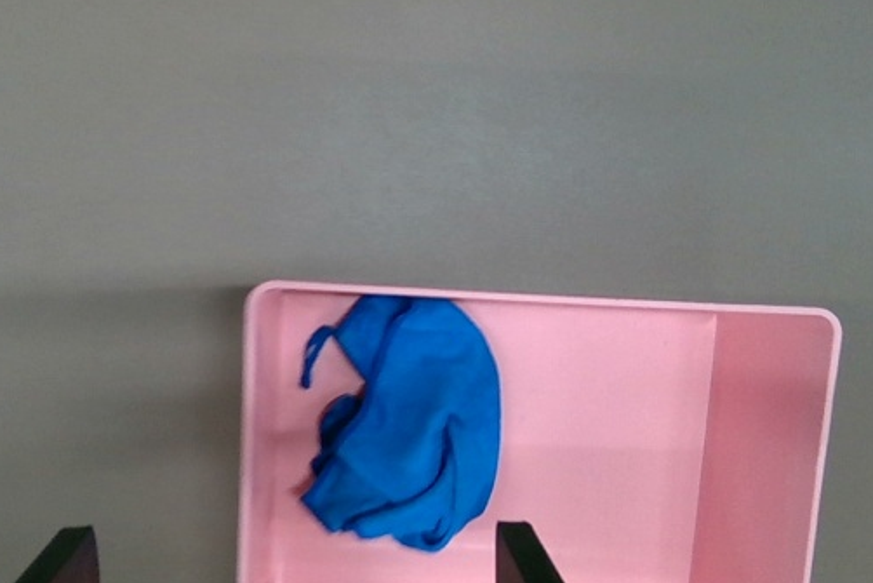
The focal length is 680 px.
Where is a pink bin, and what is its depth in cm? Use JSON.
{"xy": [668, 422], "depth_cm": 46.9}
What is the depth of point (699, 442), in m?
0.471
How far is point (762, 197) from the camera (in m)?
0.455
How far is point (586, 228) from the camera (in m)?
0.456
